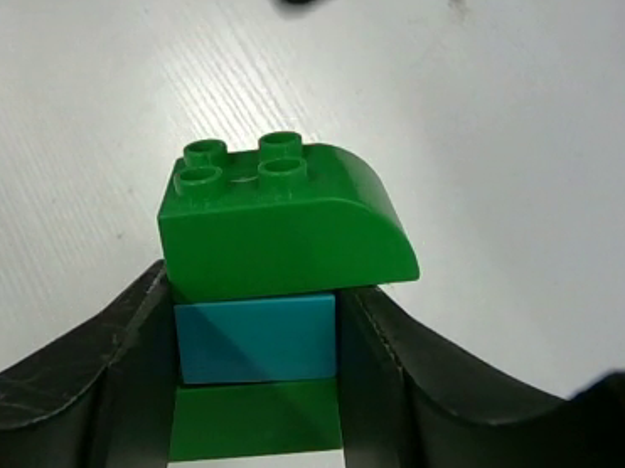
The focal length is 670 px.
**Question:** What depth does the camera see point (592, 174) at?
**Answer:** Around 15 inches

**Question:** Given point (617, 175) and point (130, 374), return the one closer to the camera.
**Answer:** Point (130, 374)

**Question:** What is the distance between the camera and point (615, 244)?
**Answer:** Around 15 inches

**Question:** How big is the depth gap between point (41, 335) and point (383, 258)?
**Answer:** Around 7 inches

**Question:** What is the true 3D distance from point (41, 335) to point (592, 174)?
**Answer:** Around 12 inches

